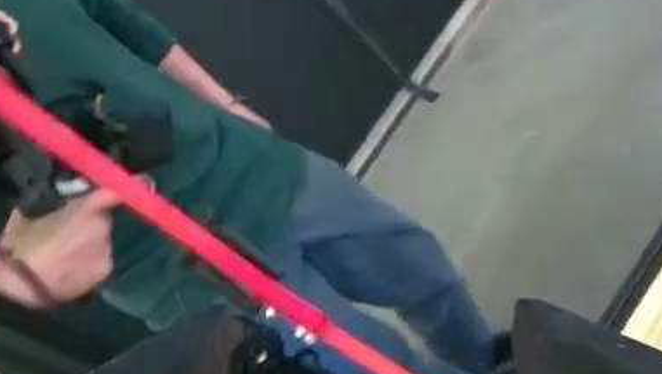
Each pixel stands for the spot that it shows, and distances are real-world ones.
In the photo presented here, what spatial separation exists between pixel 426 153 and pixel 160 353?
252.3 cm

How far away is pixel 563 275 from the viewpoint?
160.0cm

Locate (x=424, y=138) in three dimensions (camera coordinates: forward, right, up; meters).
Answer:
(2.635, 0.436, 0.221)

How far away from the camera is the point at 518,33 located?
2.546 meters

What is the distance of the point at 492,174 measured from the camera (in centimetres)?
211.4

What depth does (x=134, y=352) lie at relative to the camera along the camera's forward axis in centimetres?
8.0

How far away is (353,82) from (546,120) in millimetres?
988

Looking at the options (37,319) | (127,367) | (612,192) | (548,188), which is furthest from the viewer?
(548,188)

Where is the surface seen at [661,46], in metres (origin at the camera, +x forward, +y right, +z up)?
(1.850, 1.076, 0.456)

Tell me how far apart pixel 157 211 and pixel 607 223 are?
161.2cm

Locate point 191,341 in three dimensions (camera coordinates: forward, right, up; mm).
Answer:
(83, -21, -23)

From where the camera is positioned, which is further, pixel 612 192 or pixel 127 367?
pixel 612 192

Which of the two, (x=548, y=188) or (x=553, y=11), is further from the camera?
(x=553, y=11)

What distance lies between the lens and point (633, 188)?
1.602 metres

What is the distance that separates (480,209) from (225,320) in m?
2.033

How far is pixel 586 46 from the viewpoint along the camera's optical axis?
2140 mm

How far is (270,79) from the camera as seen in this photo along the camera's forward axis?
8.385 ft

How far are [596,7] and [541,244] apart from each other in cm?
107.5

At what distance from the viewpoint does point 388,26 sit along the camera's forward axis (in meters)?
2.734

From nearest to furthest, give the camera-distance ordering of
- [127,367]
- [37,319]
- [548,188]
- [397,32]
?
[127,367]
[37,319]
[548,188]
[397,32]

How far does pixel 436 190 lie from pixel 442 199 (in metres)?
0.071

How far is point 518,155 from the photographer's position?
6.759 ft

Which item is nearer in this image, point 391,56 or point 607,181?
point 607,181
